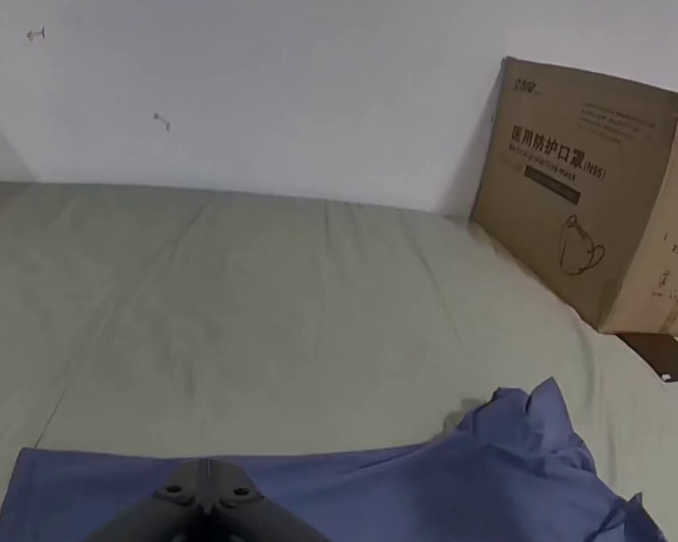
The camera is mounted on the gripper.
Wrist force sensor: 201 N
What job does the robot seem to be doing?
It seems to be handling the blue cloth, perhaps to fold or spread it out.
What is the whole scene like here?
A pale greenish-grey sheet covers a flat surface that runs up to a plain white wall with a couple of small marks on it. A brown cardboard box with Chinese writing and a drawing of a mask stands on the right. In front, a blue cloth lies partly flat and partly bunched up, near the tips of a dark gripper.
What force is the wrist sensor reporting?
The wrist sensor is reporting 201 N.
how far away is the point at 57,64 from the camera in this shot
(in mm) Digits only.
834
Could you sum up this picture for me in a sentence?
A dark gripper hovers over a blue cloth on a pale greenish-grey sheet, with a cardboard box standing by a white wall.
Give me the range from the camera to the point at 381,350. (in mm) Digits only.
601
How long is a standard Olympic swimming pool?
An Olympic swimming pool is 50 metres long.
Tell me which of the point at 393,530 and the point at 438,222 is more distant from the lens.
point at 438,222
